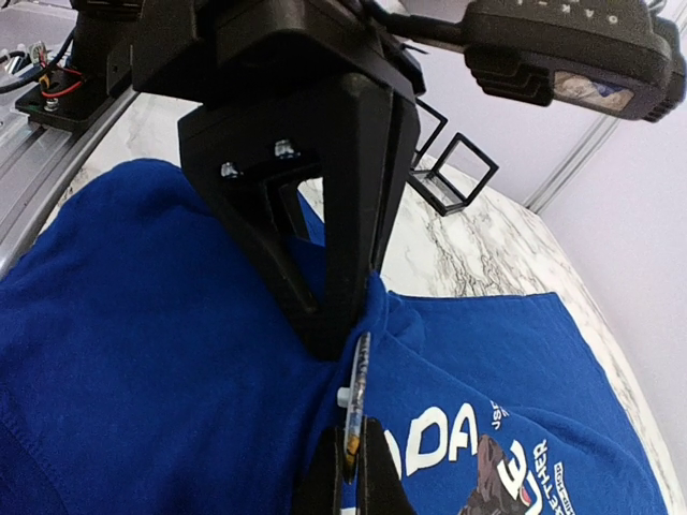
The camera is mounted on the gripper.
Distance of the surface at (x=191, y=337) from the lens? ~5.7 in
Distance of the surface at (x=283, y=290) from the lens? ~4.4 in
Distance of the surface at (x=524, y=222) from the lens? ~22.8 in
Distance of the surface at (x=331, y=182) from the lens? ~3.5 in
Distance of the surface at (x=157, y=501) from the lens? ~3.9 in
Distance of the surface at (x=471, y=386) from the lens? ~8.9 in
